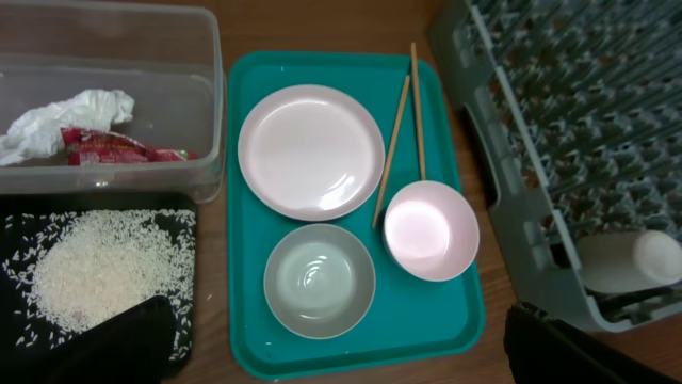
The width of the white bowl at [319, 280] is 12.1 cm.
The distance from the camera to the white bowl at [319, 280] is 41.2 cm.
